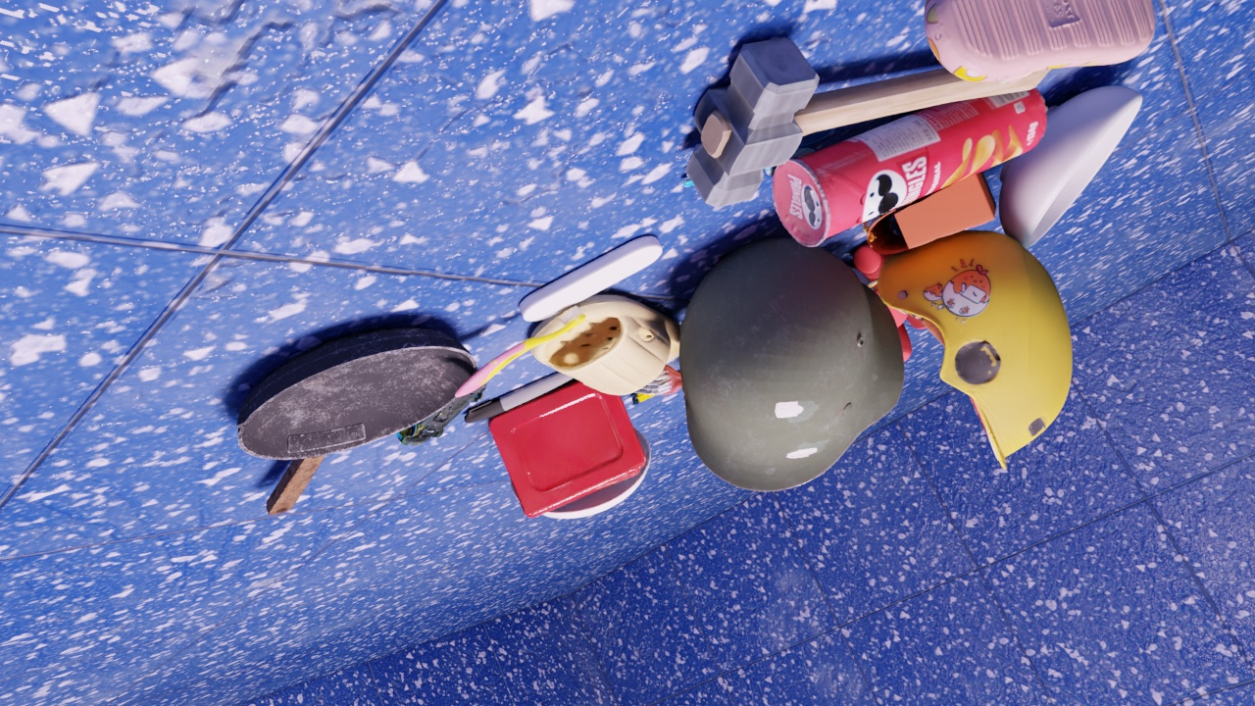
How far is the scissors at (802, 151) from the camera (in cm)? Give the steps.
Edges: (683, 179), (844, 130)
Physical size parallel to the image plane ≈ 13.2 cm
Size in pixels = √((844 − 683)² + (179 − 130)²) = 168 px
Focal length ≈ 900 px
Depth = focal length × physical size ÷ size in pixels = 900 × 13.2 ÷ 168 = 70.7 cm
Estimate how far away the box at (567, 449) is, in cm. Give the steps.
Edges: (515, 494), (643, 437)
Physical size parallel to the image plane ≈ 16.4 cm
Size in pixels = √((643 − 515)² + (494 − 437)²) = 140 px
Depth = focal length × physical size ÷ size in pixels = 900 × 16.4 ÷ 140 = 105.4 cm
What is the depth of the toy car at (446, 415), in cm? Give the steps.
Edges: (398, 440), (485, 387)
Physical size parallel to the image plane ≈ 10.0 cm
Size in pixels = √((485 − 398)² + (440 − 387)²) = 102 px
Depth = focal length × physical size ÷ size in pixels = 900 × 10.0 ÷ 102 = 88.2 cm
